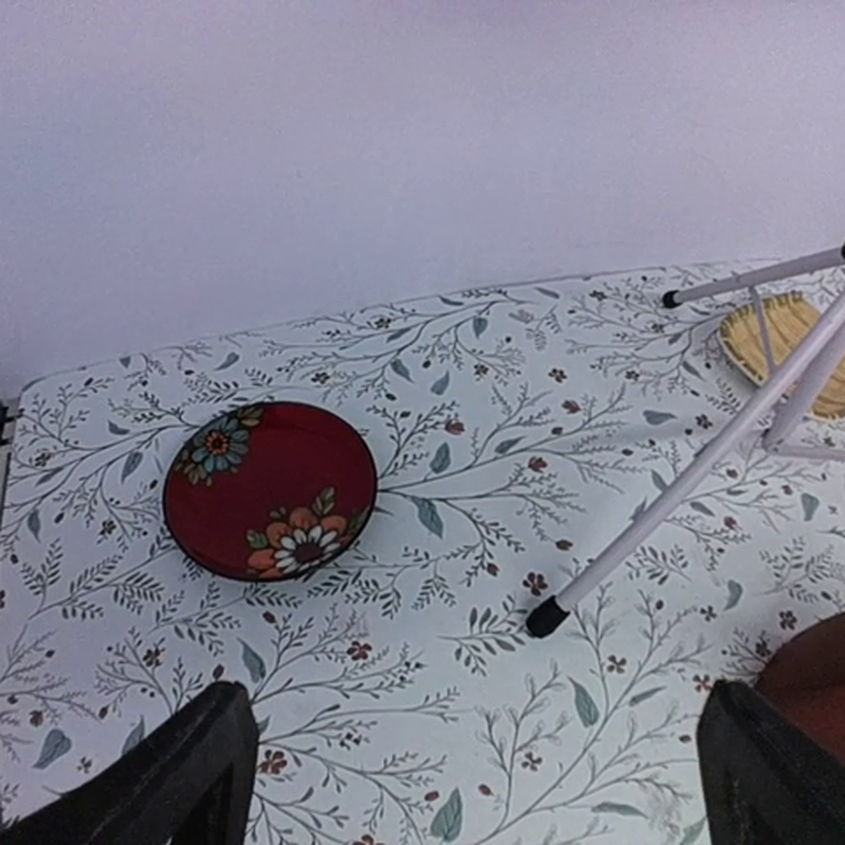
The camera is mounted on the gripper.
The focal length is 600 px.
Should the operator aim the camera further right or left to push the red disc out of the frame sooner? Right
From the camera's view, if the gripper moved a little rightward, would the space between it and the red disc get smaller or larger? Larger
